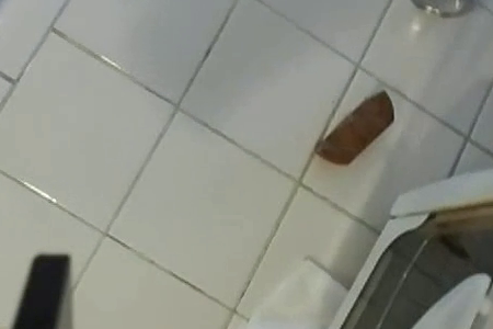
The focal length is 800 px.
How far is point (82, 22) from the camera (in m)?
0.599
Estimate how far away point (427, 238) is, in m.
0.555
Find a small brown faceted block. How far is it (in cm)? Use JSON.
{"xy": [369, 120], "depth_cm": 61.7}
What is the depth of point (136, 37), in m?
0.607
